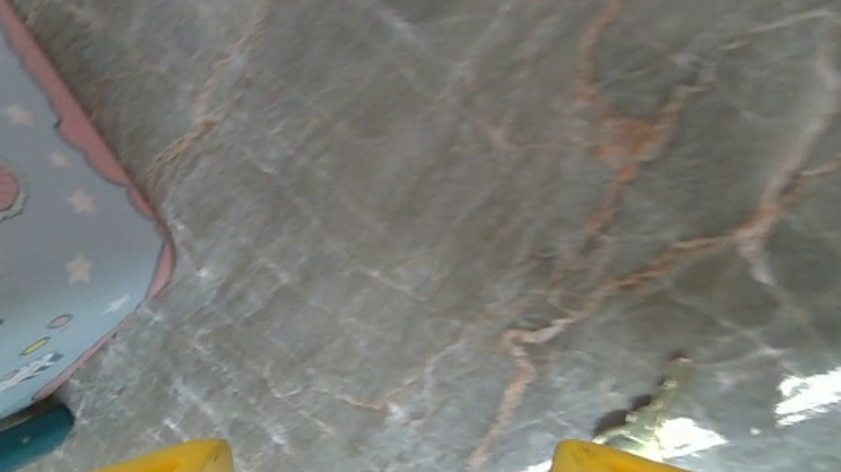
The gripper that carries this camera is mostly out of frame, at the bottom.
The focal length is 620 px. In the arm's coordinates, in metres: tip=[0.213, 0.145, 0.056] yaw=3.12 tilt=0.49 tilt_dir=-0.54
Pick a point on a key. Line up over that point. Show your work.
Key: at (654, 414)
Where the gripper would land: (478, 360)
Offset right in the image ≈ 0.035 m
Offset up in the image ≈ -0.005 m
Image right, in the arm's axes = (cos(yaw), sin(yaw)) = (cos(3.12), sin(3.12)) = (-1.000, 0.022)
Image up, in the arm's axes = (-sin(yaw), cos(yaw)) = (-0.022, -1.000)
Move = offset right × image right + offset up × image up = 0.035 × (-1.000, 0.022) + (-0.005) × (-0.022, -1.000) = (-0.035, 0.006) m
New position = tip + move = (0.213, 0.145) + (-0.035, 0.006) = (0.178, 0.151) m
Length of the move = √((-0.035)² + 0.006²) = 0.036 m
Lined up before moving (within 0.02 m)? 0.036 ≥ 0.02, so no
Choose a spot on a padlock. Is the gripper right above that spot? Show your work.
Padlock: at (18, 441)
Where the gripper would land: (478, 360)
Offset right in the image ≈ -0.128 m
Offset up in the image ≈ -0.040 m
Image right, in the arm's axes = (cos(yaw), sin(yaw)) = (cos(3.12), sin(3.12)) = (-1.000, 0.022)
Image up, in the arm's axes = (-sin(yaw), cos(yaw)) = (-0.022, -1.000)
Move = offset right × image right + offset up × image up = -0.128 × (-1.000, 0.022) + (-0.040) × (-0.022, -1.000) = (0.129, 0.037) m
New position = tip + move = (0.213, 0.145) + (0.129, 0.037) = (0.342, 0.182) m
Length of the move = √(0.129² + 0.037²) = 0.134 m
Lined up (within 0.02 m)? 0.134 ≥ 0.02, so no
